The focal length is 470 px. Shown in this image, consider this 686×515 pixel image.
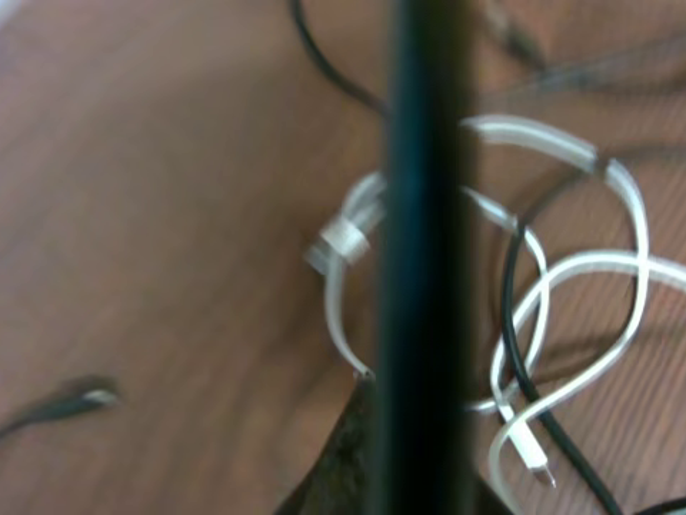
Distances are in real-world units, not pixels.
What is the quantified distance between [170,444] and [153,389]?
2.6cm

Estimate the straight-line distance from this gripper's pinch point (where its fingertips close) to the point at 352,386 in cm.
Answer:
10.2

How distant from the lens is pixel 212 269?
230 mm

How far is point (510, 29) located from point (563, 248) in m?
0.121

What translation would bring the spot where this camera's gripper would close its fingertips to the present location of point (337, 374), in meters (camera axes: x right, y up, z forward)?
(-0.010, -0.015, 0.103)

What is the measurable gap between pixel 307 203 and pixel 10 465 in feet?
0.590

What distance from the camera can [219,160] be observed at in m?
0.250

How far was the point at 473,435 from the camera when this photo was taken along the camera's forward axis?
0.576 ft

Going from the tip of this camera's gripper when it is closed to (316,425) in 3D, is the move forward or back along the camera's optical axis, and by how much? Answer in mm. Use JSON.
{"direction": "forward", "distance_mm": 99}

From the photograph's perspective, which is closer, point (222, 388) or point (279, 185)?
point (222, 388)

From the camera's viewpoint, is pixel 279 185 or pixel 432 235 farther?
pixel 279 185

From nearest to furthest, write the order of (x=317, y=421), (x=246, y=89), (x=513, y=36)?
(x=317, y=421) → (x=513, y=36) → (x=246, y=89)

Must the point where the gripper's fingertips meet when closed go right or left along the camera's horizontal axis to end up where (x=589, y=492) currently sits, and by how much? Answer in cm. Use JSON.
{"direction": "right", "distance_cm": 8.1}

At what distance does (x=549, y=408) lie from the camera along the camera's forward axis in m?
0.170

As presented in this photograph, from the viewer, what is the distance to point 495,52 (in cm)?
22.8

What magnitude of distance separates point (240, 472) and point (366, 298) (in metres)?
0.089

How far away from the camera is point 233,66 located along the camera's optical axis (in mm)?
269

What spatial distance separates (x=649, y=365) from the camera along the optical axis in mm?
166

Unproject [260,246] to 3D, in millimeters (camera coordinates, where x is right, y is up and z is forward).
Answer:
(-39, 5, 227)

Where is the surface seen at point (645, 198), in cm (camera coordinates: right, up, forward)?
(12.9, 2.5, 18.6)

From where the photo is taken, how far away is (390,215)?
215mm

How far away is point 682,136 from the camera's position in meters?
0.190

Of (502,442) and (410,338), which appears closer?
(502,442)

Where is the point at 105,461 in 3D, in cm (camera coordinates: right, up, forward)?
(-10.4, -8.9, 21.2)

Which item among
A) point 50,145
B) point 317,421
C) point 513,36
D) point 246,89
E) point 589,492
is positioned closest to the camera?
point 589,492

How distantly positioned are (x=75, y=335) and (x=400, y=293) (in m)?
0.161
